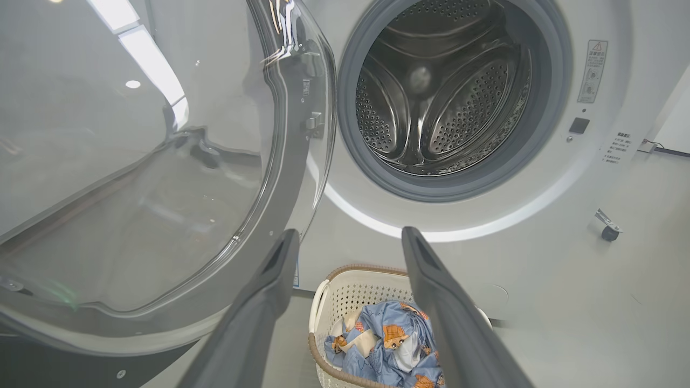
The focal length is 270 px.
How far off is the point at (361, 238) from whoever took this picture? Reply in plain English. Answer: That's 47.9 cm.
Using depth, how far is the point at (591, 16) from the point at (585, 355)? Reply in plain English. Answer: Just about 62.8 cm.
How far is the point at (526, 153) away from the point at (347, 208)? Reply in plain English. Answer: Looks like 28.3 cm.
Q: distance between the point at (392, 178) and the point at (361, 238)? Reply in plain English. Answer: Close to 12.7 cm.
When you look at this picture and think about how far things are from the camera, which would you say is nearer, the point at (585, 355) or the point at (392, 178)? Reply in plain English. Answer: The closer one is the point at (392, 178).
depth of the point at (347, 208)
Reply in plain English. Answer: The depth is 45.7 cm.
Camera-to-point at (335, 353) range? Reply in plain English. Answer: I'd estimate 46.8 cm.
